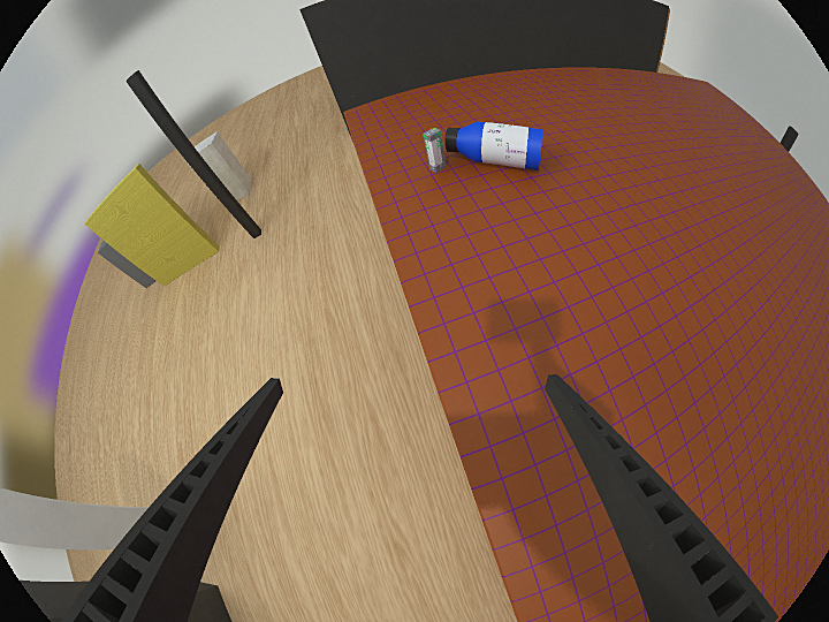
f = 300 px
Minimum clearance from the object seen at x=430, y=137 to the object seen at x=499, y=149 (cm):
0.7
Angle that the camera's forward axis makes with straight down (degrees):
28
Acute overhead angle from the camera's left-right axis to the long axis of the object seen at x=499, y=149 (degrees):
18
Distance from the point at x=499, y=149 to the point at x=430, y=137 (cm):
7.3
